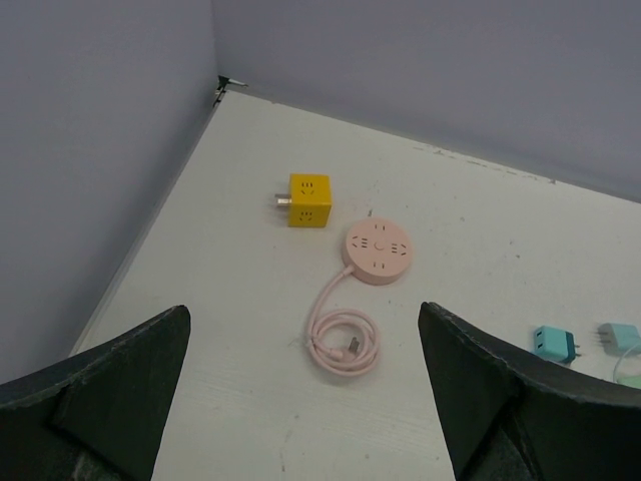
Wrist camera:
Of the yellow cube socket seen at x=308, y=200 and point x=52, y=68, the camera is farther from the yellow cube socket seen at x=308, y=200.
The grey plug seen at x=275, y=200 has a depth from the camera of 61.8cm.
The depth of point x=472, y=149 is 77.0cm.
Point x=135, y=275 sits 51.7cm from the camera.
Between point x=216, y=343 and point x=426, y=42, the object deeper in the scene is point x=426, y=42.
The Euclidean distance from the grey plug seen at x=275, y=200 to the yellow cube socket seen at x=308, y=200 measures 8.3cm.
